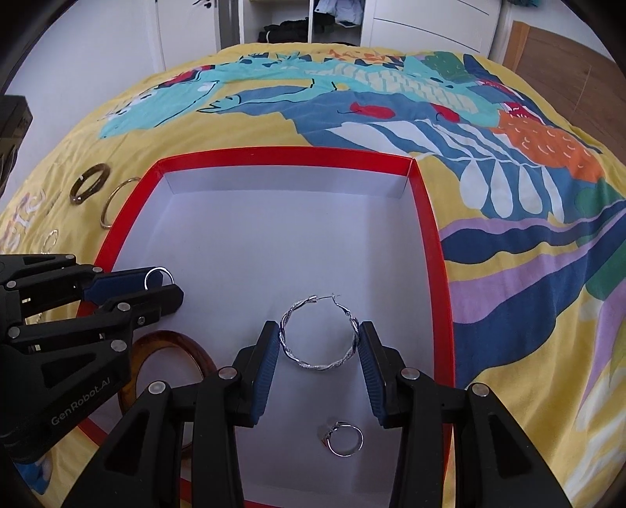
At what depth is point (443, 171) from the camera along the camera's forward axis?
195 millimetres

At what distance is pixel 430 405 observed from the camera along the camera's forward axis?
0.059 meters

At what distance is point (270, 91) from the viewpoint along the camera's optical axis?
305 millimetres

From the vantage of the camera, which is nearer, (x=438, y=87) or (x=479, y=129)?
(x=479, y=129)

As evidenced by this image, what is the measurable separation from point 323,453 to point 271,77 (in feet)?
1.780

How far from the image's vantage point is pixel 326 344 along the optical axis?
12.3 cm

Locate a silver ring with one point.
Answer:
(344, 437)

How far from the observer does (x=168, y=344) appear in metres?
0.114

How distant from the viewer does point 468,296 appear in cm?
13.5

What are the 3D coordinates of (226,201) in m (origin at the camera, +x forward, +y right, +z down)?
(0.174, -0.072, -0.051)

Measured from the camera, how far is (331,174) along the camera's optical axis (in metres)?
0.164

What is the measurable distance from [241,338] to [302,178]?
117 mm

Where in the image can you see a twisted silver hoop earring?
(319, 340)

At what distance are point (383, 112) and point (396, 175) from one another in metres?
0.187

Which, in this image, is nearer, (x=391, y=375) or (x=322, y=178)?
(x=391, y=375)

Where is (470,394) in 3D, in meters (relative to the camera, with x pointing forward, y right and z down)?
(0.061, 0.051, 0.043)

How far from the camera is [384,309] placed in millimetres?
132

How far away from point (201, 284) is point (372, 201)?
0.434 feet

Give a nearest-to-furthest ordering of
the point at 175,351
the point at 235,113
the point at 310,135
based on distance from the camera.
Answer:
the point at 175,351 → the point at 310,135 → the point at 235,113

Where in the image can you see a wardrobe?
[313,19]
